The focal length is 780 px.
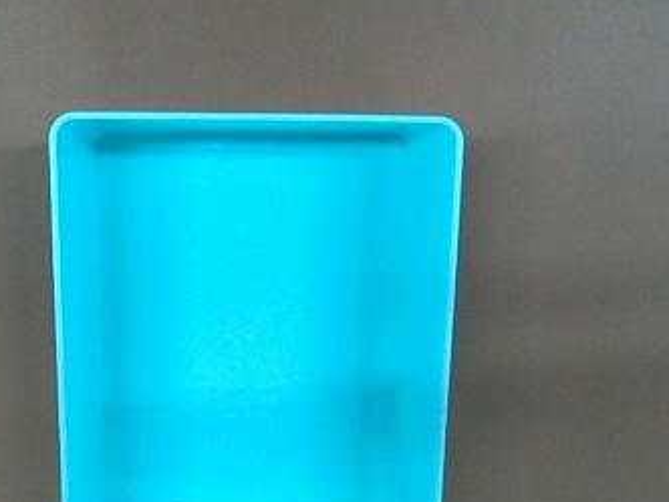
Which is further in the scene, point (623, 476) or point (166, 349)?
point (623, 476)

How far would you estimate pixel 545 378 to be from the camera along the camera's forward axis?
23.48 inches

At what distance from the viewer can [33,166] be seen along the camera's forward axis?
52.8cm

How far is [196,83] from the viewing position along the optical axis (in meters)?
0.537

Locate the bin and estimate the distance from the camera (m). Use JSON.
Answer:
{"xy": [254, 121], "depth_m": 0.491}

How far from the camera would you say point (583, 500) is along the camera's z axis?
61.3 cm

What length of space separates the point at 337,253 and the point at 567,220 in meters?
0.167

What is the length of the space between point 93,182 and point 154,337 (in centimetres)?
11.8

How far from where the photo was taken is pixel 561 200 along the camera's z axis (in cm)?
58.2

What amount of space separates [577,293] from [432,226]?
0.492 feet

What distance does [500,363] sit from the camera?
0.591 meters

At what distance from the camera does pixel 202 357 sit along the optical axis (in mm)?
556

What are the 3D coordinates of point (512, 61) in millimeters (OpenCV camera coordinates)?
(122, -131, 565)

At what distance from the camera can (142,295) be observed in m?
0.545

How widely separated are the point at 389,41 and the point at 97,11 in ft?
0.662

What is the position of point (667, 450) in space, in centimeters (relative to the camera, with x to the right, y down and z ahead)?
(25.0, 15.1, 61.7)

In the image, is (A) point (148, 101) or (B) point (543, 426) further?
(B) point (543, 426)
